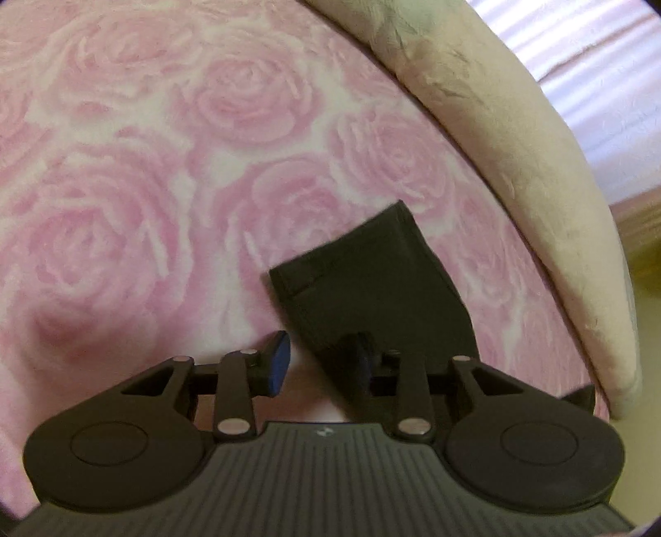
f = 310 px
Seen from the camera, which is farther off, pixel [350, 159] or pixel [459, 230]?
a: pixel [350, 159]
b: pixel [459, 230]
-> b: pixel [459, 230]
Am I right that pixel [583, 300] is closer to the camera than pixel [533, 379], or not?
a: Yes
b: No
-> b: No
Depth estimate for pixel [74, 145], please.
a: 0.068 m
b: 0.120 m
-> b: 0.120 m
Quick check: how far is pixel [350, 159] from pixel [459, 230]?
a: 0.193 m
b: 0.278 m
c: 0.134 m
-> c: 0.134 m
